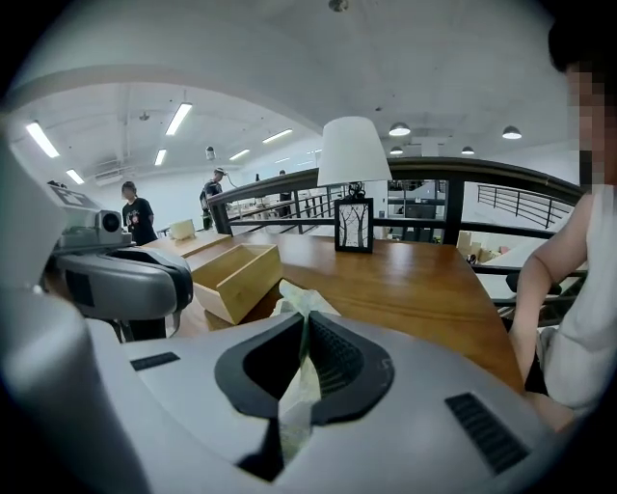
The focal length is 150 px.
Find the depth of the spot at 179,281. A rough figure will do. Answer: 6 centimeters.
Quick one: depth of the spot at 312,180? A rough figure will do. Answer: 59 centimeters.
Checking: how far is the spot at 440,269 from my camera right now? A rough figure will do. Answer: 27 centimeters.
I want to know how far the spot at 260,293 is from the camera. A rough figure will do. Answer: 26 centimeters.
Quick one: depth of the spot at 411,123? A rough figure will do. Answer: 320 centimeters.
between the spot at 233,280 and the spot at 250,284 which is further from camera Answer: The spot at 250,284.
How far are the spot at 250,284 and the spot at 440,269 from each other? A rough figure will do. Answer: 40 centimeters.
